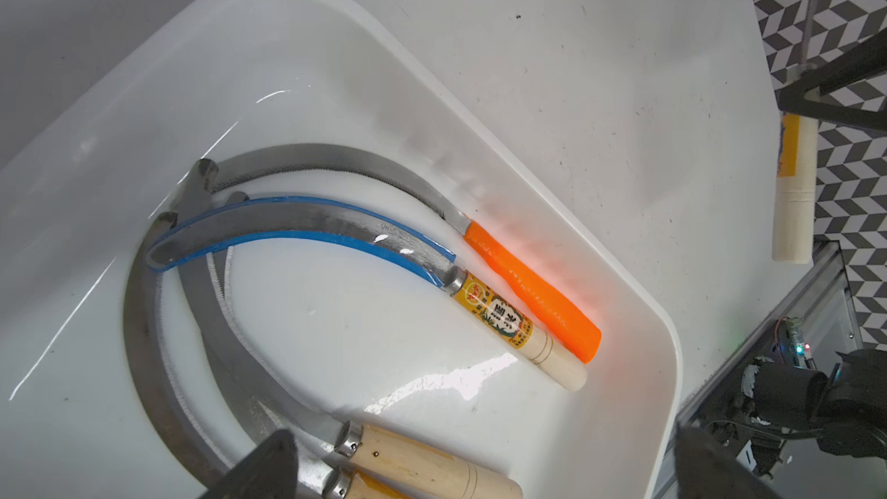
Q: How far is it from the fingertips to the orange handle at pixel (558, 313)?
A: 0.209 m
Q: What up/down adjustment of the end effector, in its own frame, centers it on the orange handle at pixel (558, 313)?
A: down 0.103 m
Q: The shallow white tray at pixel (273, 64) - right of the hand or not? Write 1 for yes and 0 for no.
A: 0
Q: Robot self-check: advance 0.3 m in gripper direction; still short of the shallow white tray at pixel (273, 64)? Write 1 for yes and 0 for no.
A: 0
